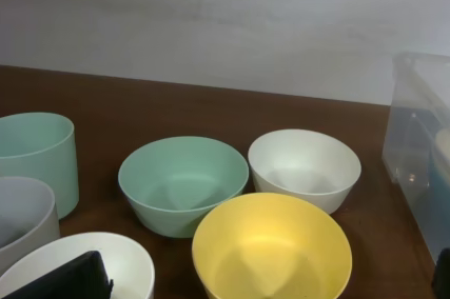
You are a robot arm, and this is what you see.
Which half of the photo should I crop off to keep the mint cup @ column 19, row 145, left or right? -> right
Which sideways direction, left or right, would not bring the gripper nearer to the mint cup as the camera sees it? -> right
